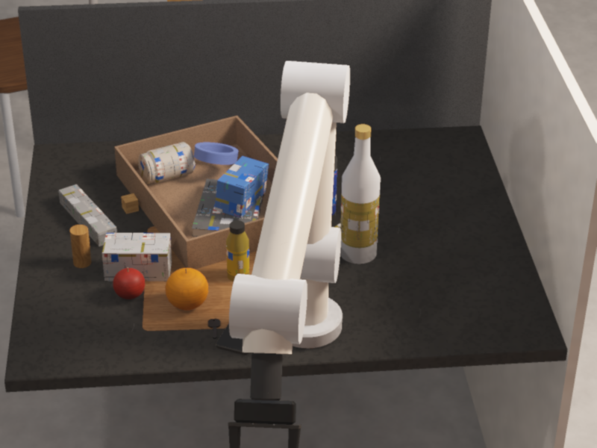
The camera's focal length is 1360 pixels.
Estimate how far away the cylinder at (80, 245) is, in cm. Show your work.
Actual span ≈ 9.1 cm
Edges: (78, 224), (82, 267)
Apparent span = √((82 − 78)² + (267 − 224)²) = 43 px
Depth = focal length × actual span ÷ apparent span = 1360 × 9.1 ÷ 43 = 287.8 cm
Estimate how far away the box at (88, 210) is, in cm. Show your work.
Actual span ≈ 5.2 cm
Edges: (77, 221), (95, 204)
Apparent span = √((95 − 77)² + (221 − 204)²) = 25 px
Depth = focal length × actual span ÷ apparent span = 1360 × 5.2 ÷ 25 = 282.9 cm
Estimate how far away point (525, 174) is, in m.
2.841
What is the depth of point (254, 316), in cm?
213.2
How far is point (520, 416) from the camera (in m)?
2.989
